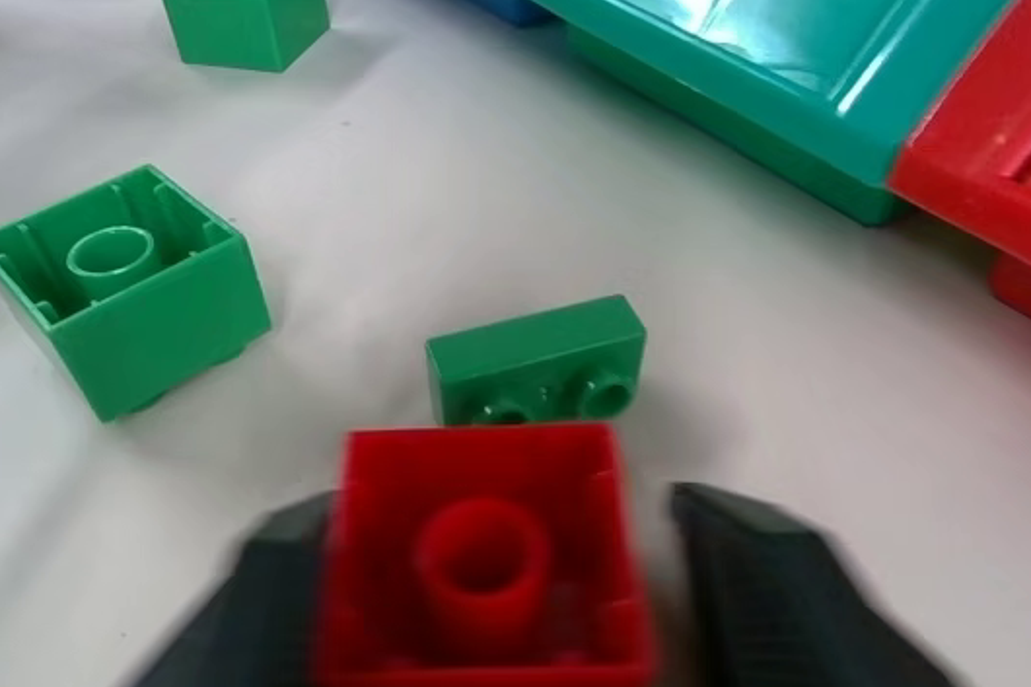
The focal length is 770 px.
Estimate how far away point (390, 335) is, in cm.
14.0
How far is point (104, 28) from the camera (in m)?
0.235
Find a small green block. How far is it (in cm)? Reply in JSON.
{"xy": [226, 24], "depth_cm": 20.2}
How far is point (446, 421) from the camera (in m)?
0.114
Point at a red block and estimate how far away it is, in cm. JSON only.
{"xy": [485, 625], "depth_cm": 8.5}
